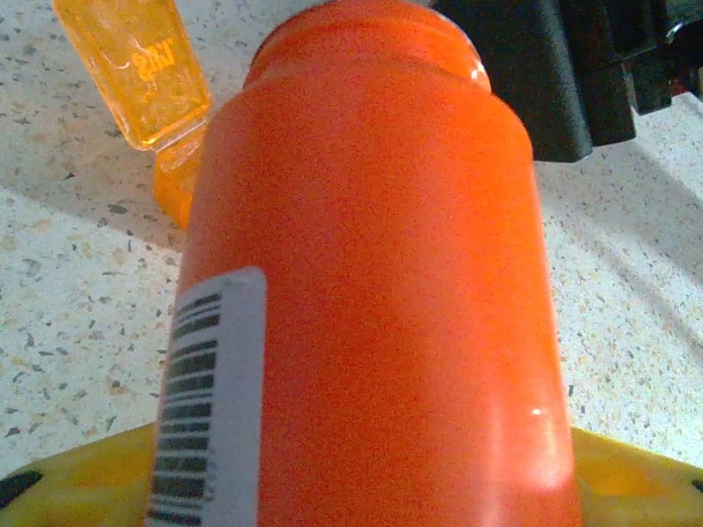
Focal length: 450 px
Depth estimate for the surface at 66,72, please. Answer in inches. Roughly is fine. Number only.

6

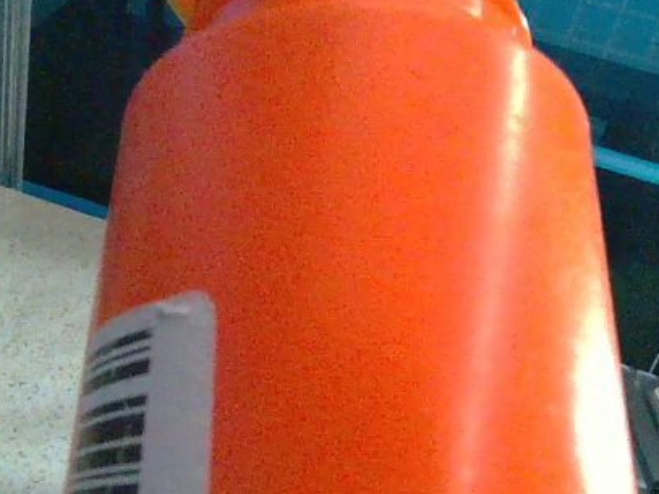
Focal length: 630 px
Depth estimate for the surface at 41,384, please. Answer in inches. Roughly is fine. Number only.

17

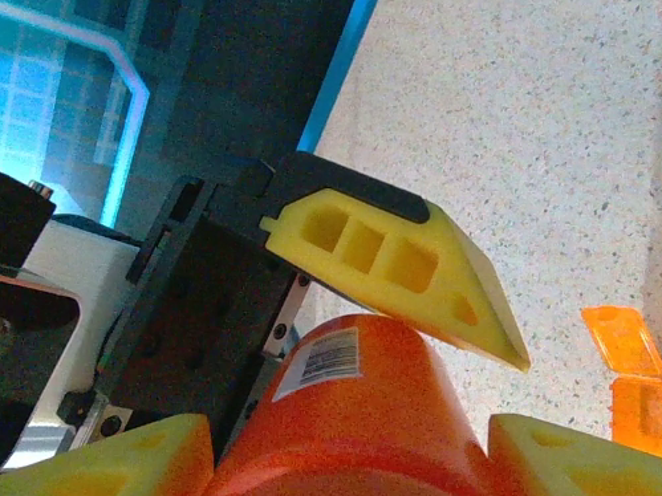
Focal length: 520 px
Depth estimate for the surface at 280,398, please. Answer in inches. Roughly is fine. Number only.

3

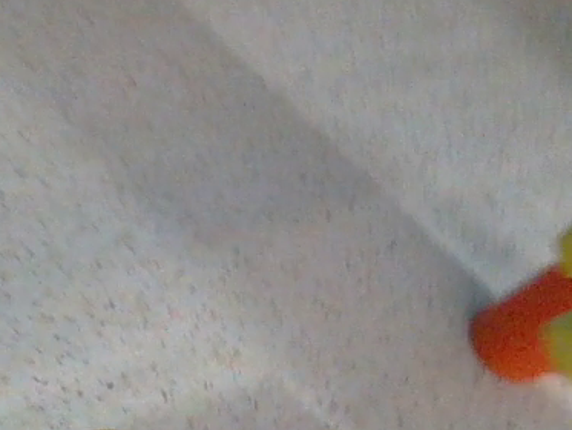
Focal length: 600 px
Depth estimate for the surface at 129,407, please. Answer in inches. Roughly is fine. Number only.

11

